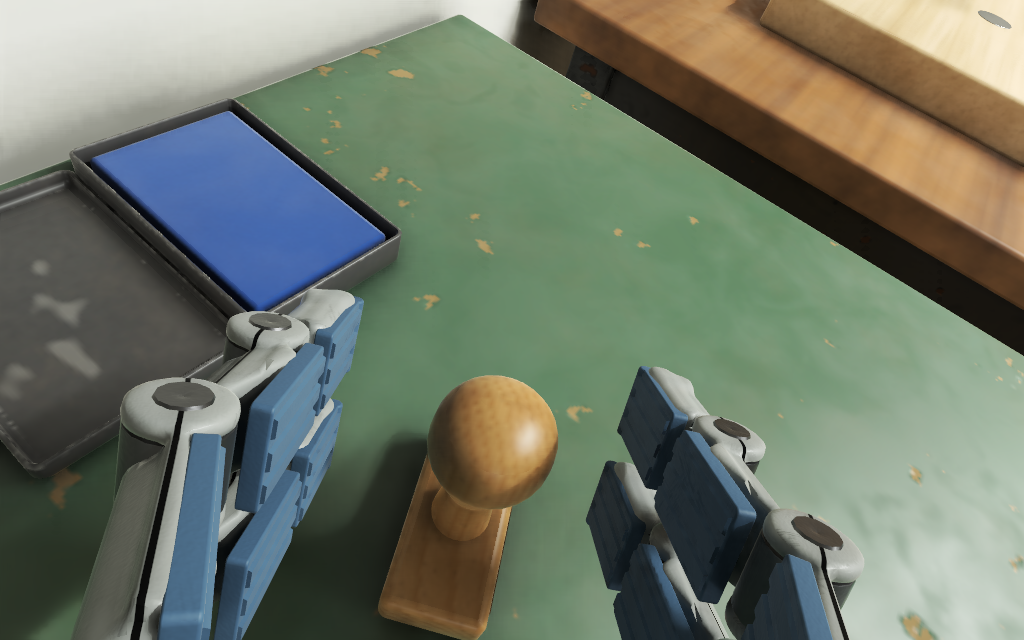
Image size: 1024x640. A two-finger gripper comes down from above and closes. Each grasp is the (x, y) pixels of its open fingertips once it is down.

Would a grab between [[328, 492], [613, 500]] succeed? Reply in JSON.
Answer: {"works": true}

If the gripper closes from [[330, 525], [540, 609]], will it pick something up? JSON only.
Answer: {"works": false, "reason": "slips"}

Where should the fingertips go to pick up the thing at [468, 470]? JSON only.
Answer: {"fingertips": [[385, 431], [570, 517]]}

